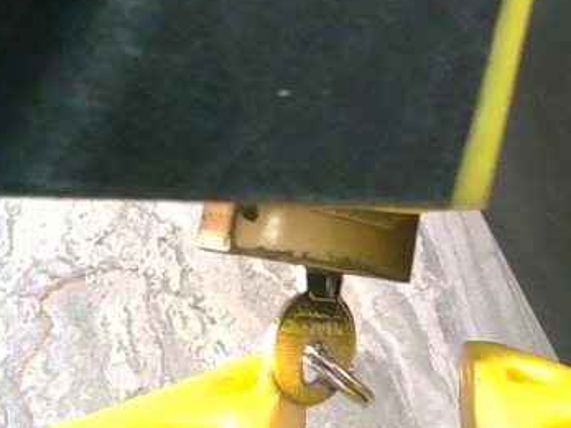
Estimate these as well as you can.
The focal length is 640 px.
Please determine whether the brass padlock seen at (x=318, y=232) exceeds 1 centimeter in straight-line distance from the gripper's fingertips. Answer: Yes.
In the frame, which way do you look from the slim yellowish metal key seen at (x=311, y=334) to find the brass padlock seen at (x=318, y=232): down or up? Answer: Up.
